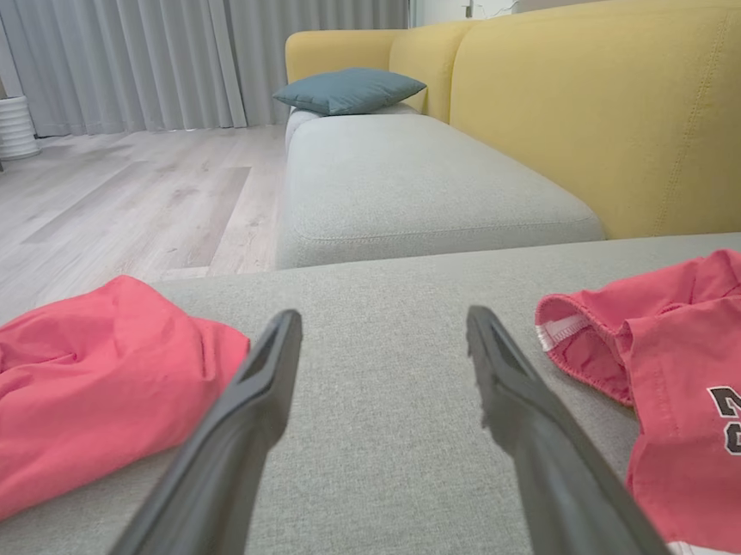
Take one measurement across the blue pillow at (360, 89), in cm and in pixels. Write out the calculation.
Actual span ≈ 65.7 cm
Edge pixels: (273, 95), (424, 86)
Apparent span = √((424 − 273)² + (95 − 86)²) = 151 px
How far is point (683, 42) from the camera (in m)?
0.604
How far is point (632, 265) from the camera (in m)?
0.456
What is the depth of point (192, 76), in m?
3.305
